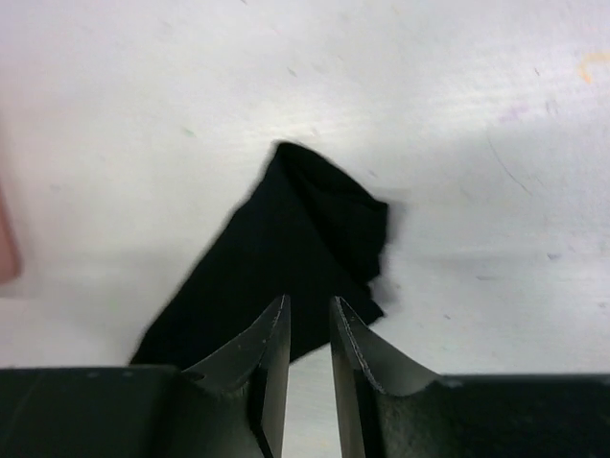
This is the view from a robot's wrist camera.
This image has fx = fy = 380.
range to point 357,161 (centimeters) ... 21
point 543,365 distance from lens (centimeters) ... 20
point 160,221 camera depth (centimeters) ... 29
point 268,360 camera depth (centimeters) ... 9
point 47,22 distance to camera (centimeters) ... 29
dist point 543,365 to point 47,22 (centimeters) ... 41
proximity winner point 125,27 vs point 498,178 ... point 498,178
